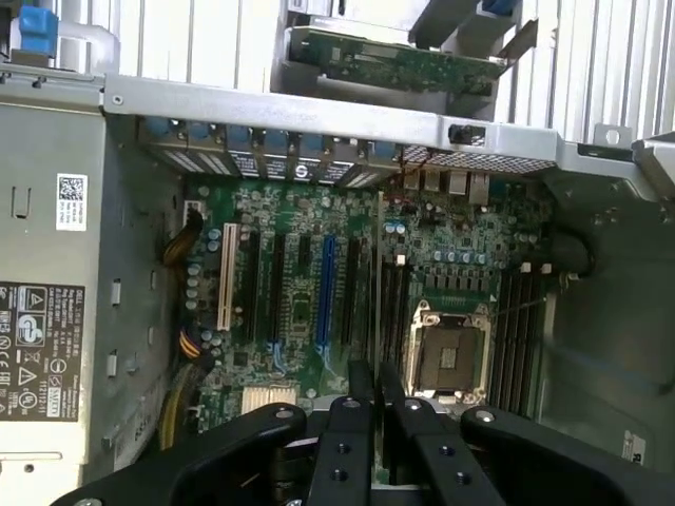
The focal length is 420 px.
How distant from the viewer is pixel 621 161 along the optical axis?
24.9cm

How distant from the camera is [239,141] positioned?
9.31 inches

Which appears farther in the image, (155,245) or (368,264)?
(368,264)

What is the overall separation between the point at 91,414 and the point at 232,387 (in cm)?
16.4

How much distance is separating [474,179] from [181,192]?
0.244 m

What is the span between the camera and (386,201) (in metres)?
0.369

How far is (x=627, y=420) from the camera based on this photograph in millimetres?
302

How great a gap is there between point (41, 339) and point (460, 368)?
32.7cm

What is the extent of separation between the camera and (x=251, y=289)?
35.1cm

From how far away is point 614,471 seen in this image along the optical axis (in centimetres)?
7.9

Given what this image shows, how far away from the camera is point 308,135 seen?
235mm

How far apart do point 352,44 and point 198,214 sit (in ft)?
0.549

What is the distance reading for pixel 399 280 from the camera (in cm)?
36.9

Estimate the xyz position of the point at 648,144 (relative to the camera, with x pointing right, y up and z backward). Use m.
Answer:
(0.184, 0.067, -0.242)

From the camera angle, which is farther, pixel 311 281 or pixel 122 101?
pixel 311 281

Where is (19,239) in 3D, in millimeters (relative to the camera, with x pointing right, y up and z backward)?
(-147, 9, -191)

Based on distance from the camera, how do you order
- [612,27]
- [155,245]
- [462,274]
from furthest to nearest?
[612,27] > [462,274] > [155,245]

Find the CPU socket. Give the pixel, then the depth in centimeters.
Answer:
[449, 352], 38.5 centimeters

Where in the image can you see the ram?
[378,274]
